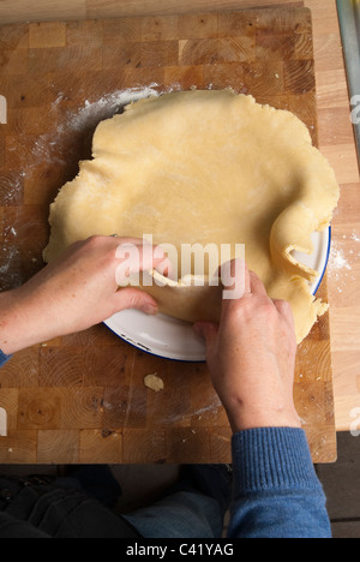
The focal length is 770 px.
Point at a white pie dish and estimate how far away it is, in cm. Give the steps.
Location: (181, 332)
Edges: (131, 344), (328, 257)
Size in the image = sqrt((328 - 131)^2 + (344 - 257)^2) = 215 px
Actual size ≈ 22.5 cm
Distance = focal length * actual size / size in the image = 770 * 22.5 / 215 = 80.6 cm
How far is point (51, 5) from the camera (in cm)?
92.9
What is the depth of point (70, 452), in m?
0.831
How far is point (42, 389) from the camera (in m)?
0.841
